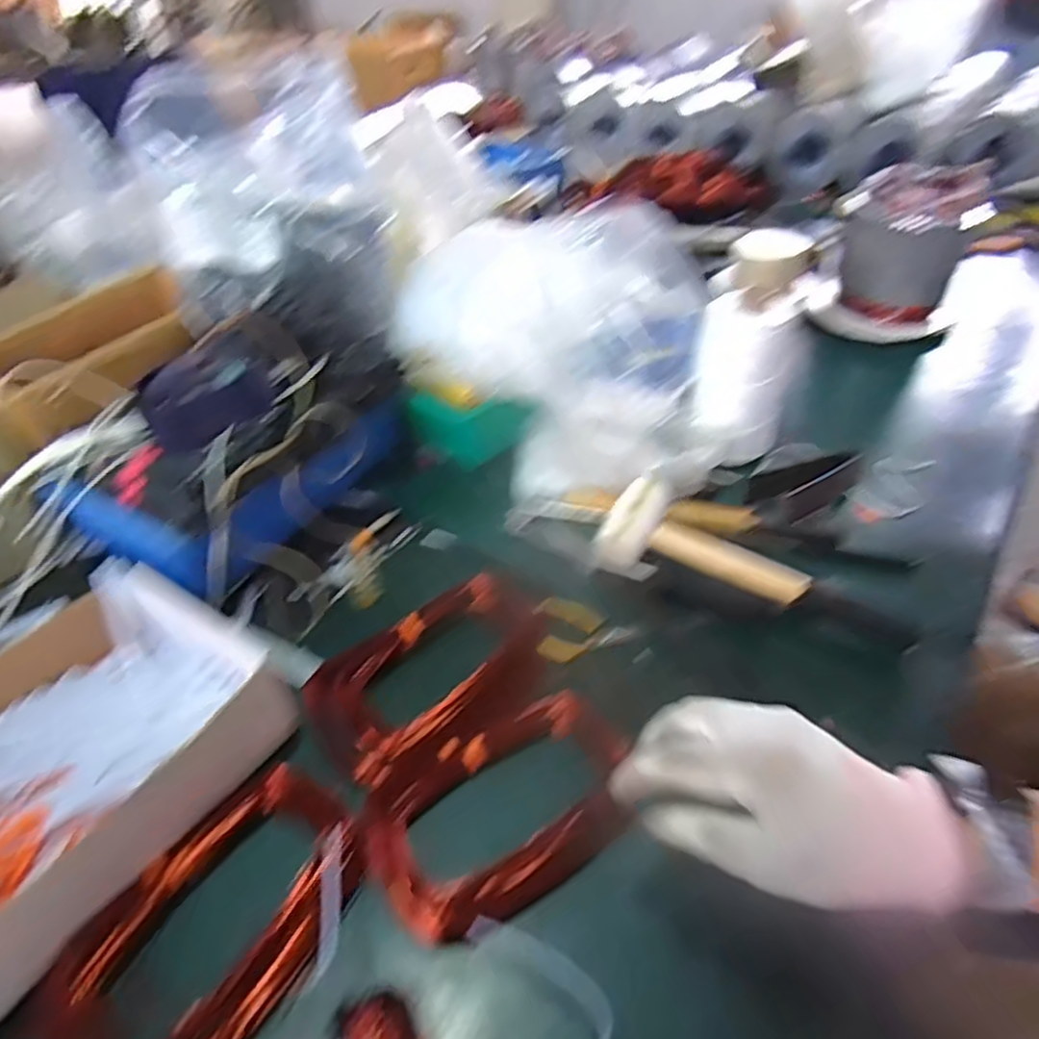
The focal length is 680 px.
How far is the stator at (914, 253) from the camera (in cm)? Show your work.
Opposite edges: (914, 162), (914, 322)
Actual span ≈ 22.3 cm
Span in the image = 322 - 162 = 160 px
Depth = focal length * actual span / span in the image = 680 * 22.3 / 160 = 94.8 cm
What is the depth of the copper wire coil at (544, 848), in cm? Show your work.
Opposite edges: (383, 892), (626, 743)
Actual span ≈ 19.2 cm
Span in the image = sqrt((626 - 383)^2 + (892 - 743)^2) = 285 px
Depth = focal length * actual span / span in the image = 680 * 19.2 / 285 = 45.8 cm
